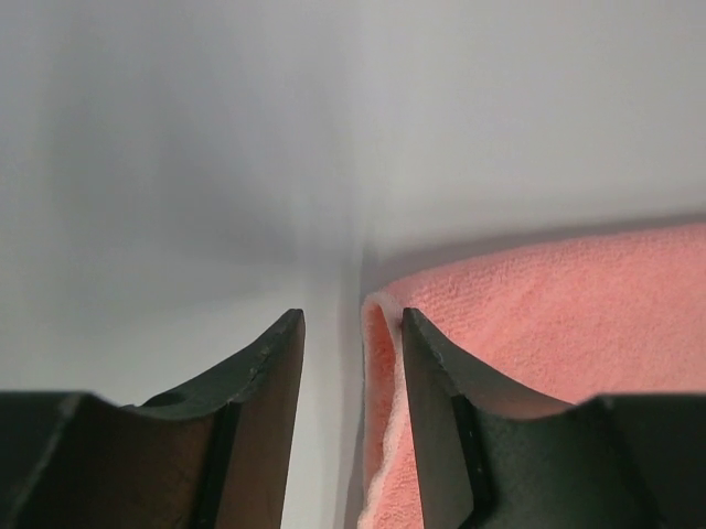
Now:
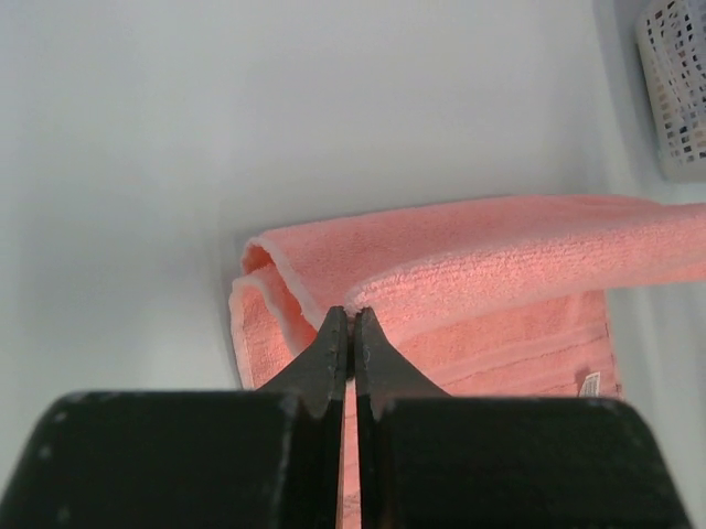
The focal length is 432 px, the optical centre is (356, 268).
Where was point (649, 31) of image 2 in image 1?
out of view
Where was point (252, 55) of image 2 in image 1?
[432, 176]
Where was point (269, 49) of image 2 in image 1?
[460, 163]
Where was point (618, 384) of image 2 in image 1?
out of view
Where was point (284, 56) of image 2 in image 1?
[477, 174]
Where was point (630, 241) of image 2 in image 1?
out of view
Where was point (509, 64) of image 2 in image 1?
out of view
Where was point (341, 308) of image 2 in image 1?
moved
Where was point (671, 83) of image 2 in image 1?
out of view
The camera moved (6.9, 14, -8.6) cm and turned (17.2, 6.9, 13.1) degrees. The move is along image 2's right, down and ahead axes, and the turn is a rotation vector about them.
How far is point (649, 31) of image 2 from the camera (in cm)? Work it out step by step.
In image 1: out of view, so can't triangulate
Depth ≈ 44.6 cm
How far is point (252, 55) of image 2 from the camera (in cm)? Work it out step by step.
In image 1: (432, 176)
Lens distortion: small
Corrected for the turn = (432, 176) rotated by (-17.2, -6.9, -13.1) degrees = (371, 298)
Parallax in y = 298 - 55 = 243 px
Pixels from centre = 298 - 268 = 30 px
Depth = (focal length · move down - pixels from centre · move ahead) / parallax = (432 · 14 - 30 · (-8.6)) / 243 = (6048 - (-258)) / 243 = 6306 / 243 = 26.0 cm
